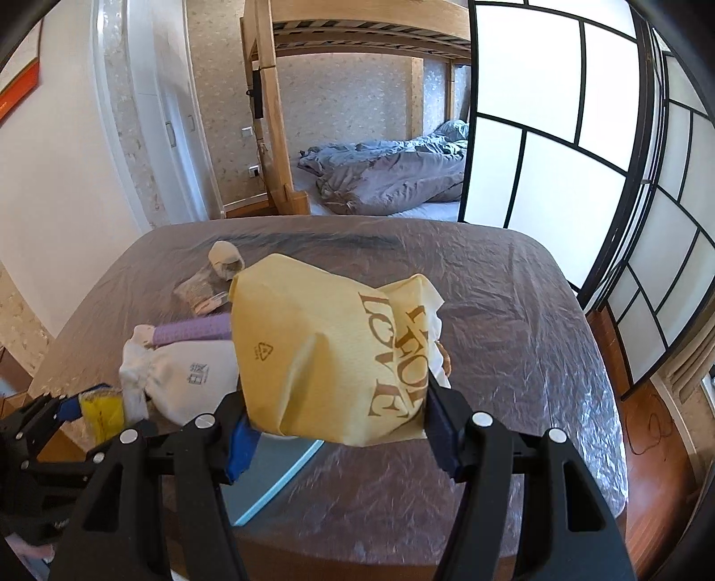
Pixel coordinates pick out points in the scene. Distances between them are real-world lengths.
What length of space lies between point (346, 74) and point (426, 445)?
2800mm

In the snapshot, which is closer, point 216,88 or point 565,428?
point 565,428

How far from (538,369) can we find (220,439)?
0.755 ft

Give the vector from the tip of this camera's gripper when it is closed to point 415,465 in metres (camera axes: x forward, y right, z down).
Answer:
(0.019, 0.043, 0.067)

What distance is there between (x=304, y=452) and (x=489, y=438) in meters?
0.118

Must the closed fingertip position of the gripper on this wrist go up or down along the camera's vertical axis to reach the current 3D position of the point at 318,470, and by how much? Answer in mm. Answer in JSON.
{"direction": "down", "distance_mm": 70}

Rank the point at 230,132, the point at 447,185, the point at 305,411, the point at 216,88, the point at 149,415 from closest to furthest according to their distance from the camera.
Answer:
the point at 305,411 < the point at 149,415 < the point at 447,185 < the point at 216,88 < the point at 230,132

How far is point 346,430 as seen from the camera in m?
0.081

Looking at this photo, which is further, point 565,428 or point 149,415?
point 149,415

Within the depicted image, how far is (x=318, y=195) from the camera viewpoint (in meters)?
1.421

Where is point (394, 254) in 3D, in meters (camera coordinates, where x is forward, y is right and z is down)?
(0.302, 0.055, -0.054)

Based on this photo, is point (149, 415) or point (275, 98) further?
point (275, 98)

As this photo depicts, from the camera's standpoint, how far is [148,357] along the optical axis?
17.9cm

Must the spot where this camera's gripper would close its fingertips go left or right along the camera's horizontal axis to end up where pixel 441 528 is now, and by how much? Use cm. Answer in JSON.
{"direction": "right", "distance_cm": 5.6}

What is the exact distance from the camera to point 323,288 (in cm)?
9.3

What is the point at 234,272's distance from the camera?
29.2cm

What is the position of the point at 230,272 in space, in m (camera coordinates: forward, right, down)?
(0.287, -0.129, -0.033)

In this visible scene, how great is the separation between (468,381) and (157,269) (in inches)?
15.80

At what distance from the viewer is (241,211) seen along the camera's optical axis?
238.4cm

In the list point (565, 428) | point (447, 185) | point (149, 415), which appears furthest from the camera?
point (447, 185)

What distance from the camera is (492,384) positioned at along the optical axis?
182 mm

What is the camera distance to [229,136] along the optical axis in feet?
6.427

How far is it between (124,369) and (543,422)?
1.065 ft

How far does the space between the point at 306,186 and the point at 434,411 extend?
1.657 metres

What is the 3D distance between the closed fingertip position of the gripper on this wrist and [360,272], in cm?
17.0

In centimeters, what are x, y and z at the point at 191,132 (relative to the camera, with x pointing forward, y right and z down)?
(134.2, -101.6, -111.3)

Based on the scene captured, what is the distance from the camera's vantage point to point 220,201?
7.536ft
